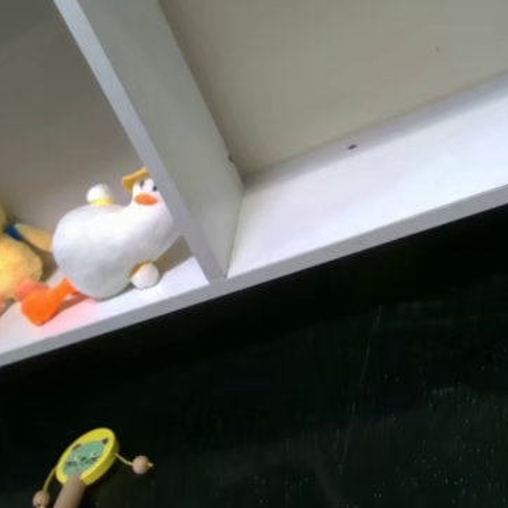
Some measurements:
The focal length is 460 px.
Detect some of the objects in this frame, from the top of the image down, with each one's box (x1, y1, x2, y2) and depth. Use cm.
white duck plush toy: [23, 168, 179, 325]; 35.1 cm
yellow rattle drum: [34, 428, 152, 508]; 35.2 cm

